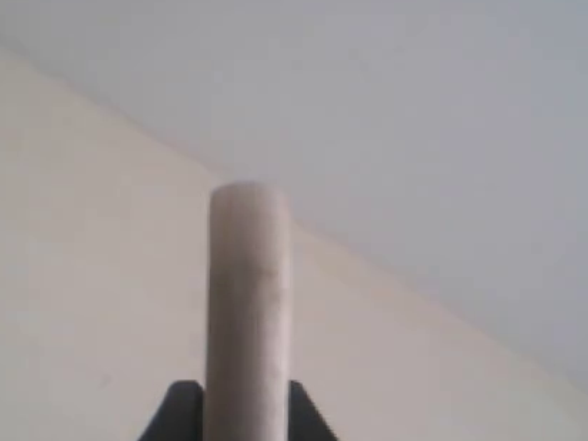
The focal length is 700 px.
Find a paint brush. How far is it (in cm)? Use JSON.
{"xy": [247, 294], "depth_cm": 8.9}
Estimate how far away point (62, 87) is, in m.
0.55
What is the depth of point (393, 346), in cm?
63.0
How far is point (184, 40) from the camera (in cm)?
49.9
